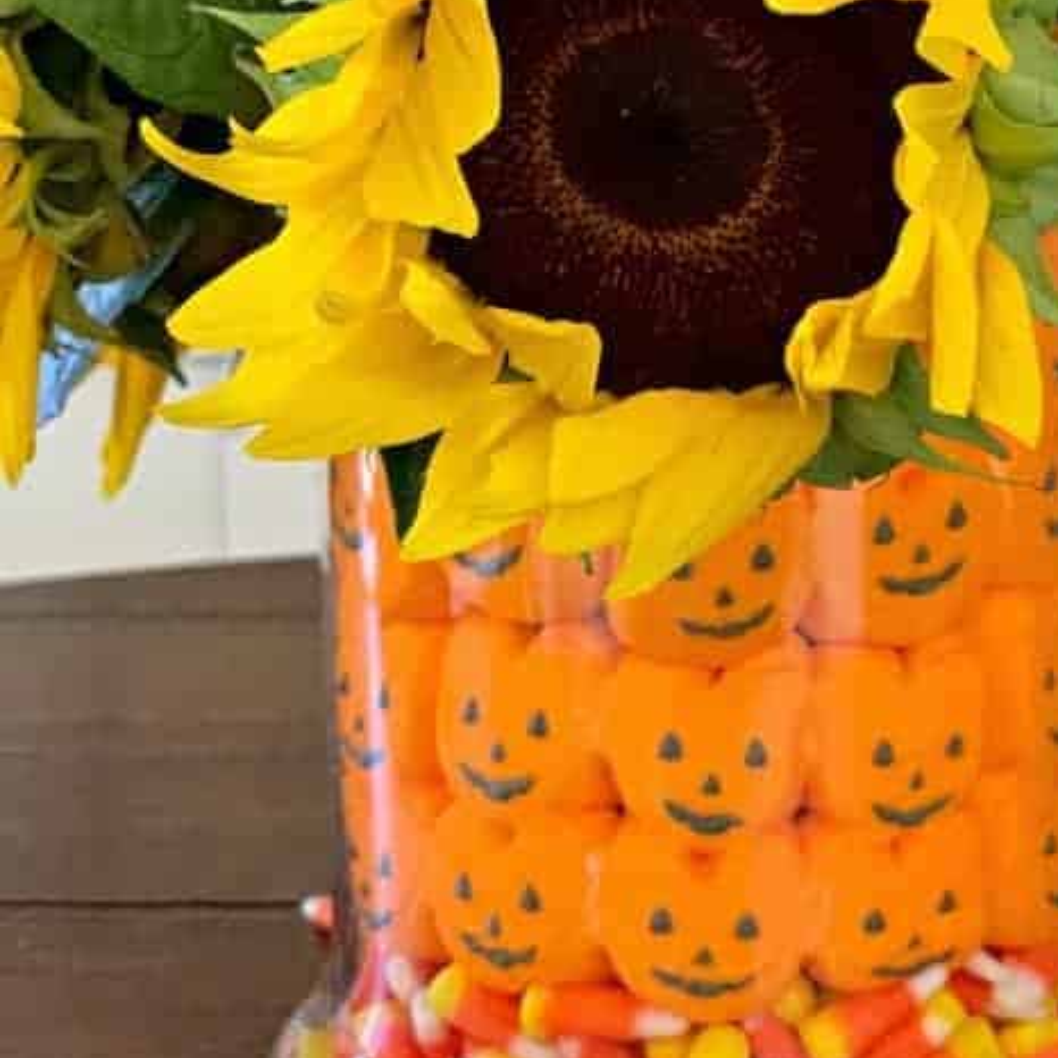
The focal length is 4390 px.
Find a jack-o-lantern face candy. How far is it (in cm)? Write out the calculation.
Location: (707, 920)
Edge pixels: (595, 902), (811, 936)
Apparent size = √((811 - 595)² + (936 - 902)²) = 219 px
True size ≈ 3.0 cm
Depth = focal length × true size / apparent size = 4390 × 3.0 / 219 = 60.1 cm
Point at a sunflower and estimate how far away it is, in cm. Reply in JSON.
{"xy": [659, 130], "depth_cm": 53.5}
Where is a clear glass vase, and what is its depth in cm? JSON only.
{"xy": [739, 872], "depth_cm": 61.0}
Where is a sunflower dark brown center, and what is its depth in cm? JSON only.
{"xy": [679, 137], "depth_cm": 53.6}
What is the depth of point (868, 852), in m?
0.613
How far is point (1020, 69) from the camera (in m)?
0.509
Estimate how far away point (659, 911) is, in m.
0.610
